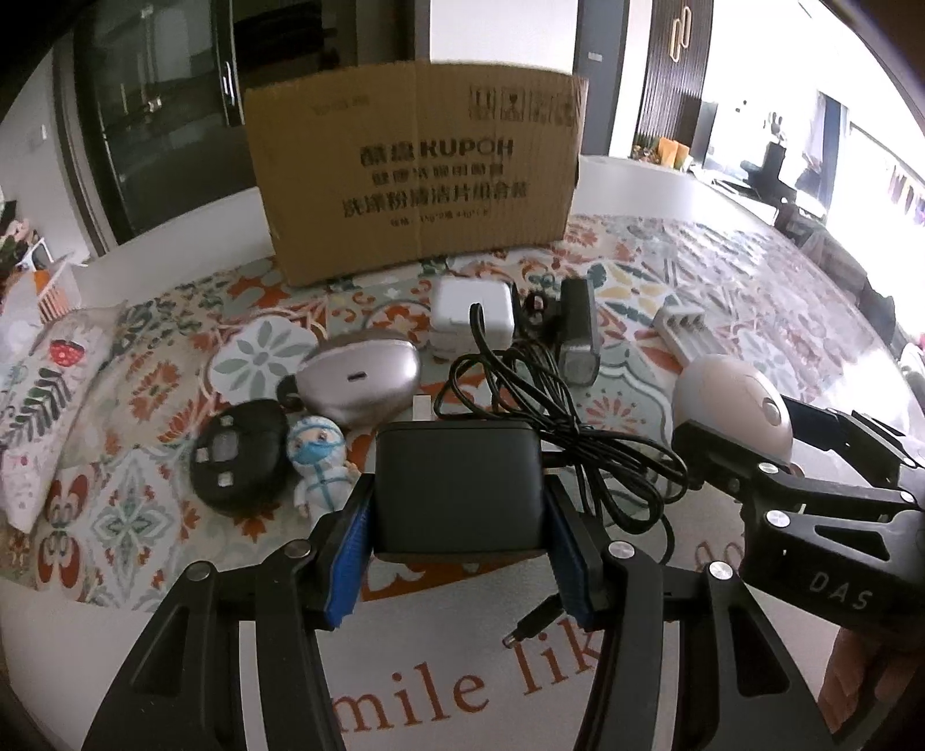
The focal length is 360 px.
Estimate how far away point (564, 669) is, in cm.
10.2
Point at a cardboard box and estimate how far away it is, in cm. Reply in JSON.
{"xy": [380, 165], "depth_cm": 18.4}
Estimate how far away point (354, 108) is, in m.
0.149
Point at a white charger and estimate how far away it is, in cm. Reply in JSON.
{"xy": [454, 296], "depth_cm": 18.7}
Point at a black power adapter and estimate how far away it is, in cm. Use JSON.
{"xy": [457, 486], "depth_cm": 10.1}
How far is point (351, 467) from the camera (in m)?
0.142
